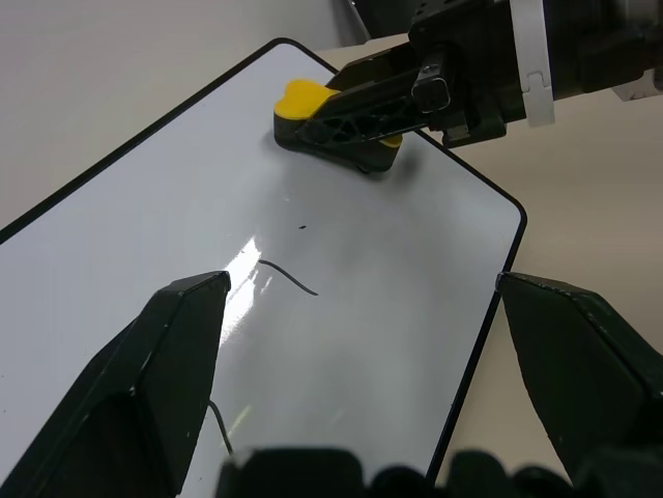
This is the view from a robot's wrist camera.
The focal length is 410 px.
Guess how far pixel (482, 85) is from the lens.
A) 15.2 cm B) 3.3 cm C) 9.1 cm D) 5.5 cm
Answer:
A
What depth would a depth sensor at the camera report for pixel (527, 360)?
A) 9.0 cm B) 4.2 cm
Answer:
A
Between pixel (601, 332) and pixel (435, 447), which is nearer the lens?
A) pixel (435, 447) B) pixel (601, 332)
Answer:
B
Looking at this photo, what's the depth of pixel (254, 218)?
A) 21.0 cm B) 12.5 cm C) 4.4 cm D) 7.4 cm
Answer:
A
